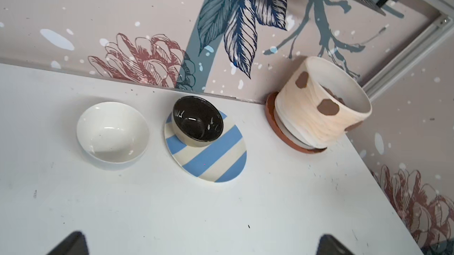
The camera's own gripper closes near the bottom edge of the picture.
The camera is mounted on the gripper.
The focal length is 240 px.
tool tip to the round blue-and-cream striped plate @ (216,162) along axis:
35.3 cm
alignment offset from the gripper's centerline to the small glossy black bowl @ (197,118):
1.4 cm to the left; 17.2 cm down
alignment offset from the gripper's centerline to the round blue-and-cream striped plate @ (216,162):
2.7 cm to the right; 24.6 cm down
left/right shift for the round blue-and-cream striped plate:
2.7 cm to the right
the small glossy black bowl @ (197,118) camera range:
53.5 cm
